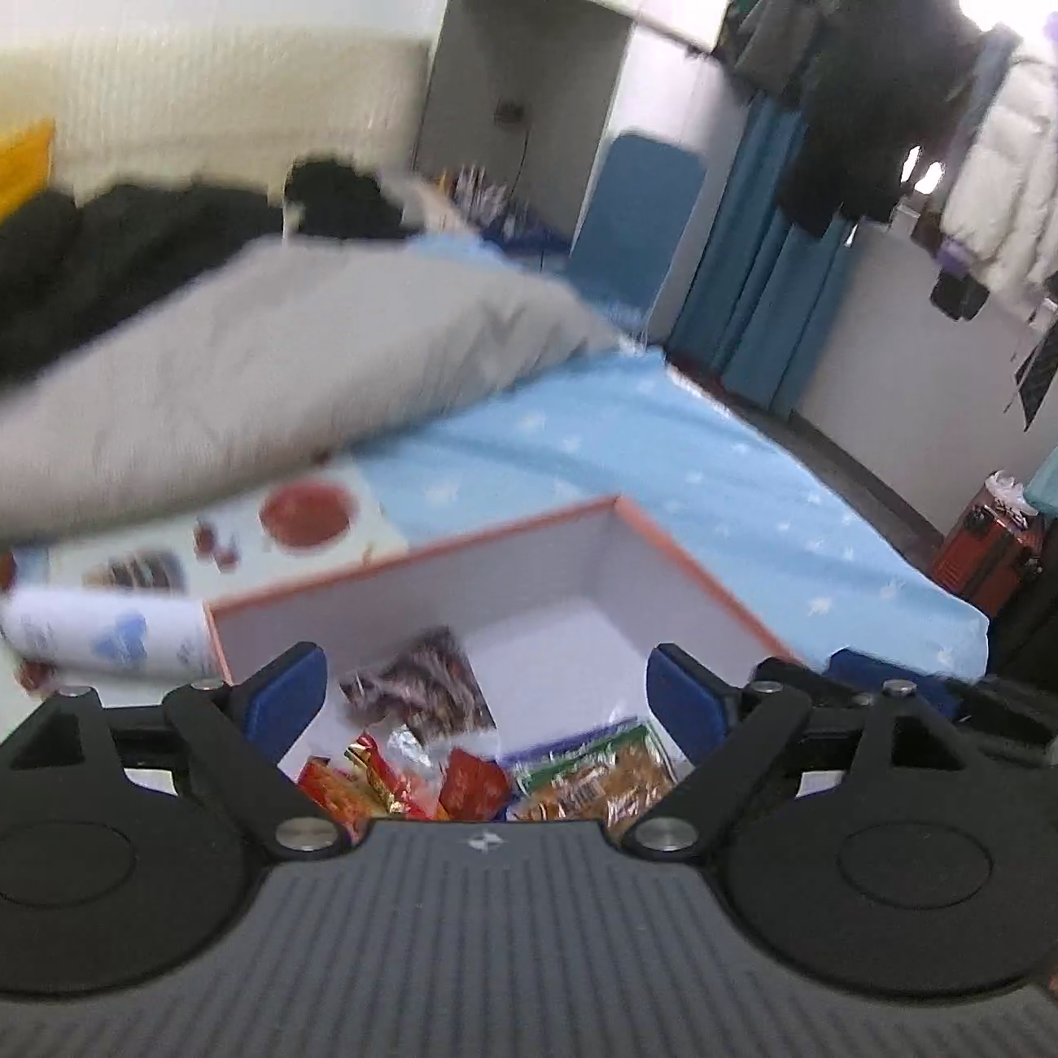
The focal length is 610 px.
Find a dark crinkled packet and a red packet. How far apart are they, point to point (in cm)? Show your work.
Dark crinkled packet: pixel (421, 684), depth ≈ 41.8 cm
Red packet: pixel (335, 786), depth ≈ 32.4 cm
Gap across the image ≈ 5.7 cm
Depth gap = 41.8 - 32.4 = 9.4 cm
Total distance = √(gap across the image² + depth gap²) = √(5.7² + 9.4²) = 11.0 cm
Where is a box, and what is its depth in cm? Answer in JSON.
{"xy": [693, 570], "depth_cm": 44.5}
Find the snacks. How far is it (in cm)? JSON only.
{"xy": [490, 774], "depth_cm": 35.1}
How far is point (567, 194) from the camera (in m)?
1.810
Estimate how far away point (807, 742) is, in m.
0.083
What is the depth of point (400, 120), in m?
1.661
